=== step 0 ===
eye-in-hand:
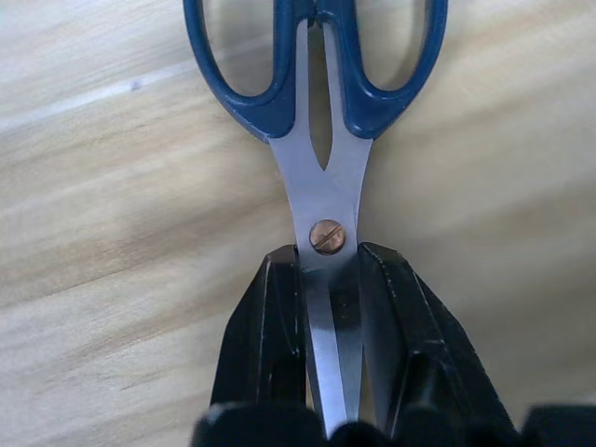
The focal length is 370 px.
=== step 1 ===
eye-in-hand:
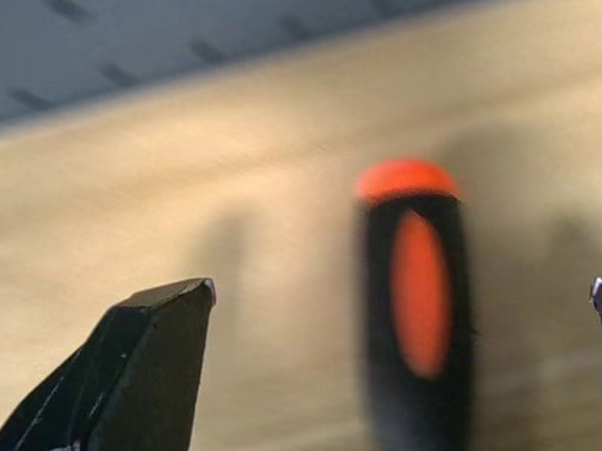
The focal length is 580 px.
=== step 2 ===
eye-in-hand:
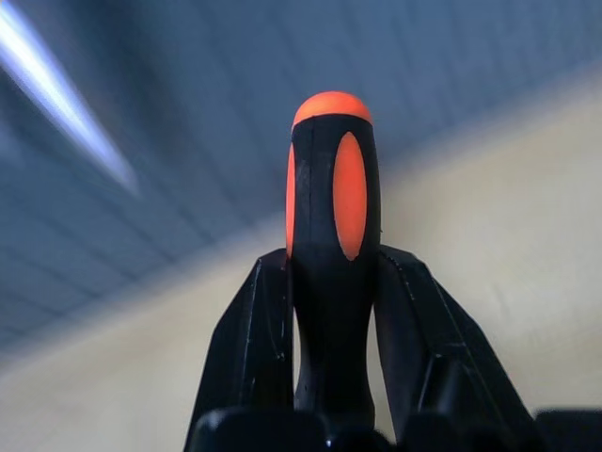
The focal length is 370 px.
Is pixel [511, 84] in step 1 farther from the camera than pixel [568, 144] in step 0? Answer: Yes
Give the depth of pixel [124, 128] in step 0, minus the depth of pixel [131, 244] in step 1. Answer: -3.9 cm
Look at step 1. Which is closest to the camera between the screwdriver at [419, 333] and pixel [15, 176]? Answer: The screwdriver at [419, 333]
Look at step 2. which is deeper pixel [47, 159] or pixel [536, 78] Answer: Pixel [536, 78]
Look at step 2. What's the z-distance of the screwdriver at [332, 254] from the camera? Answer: 8.7 cm
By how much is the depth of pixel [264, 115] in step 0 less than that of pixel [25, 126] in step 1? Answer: 7.9 cm
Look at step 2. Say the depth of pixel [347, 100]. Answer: 9.2 cm
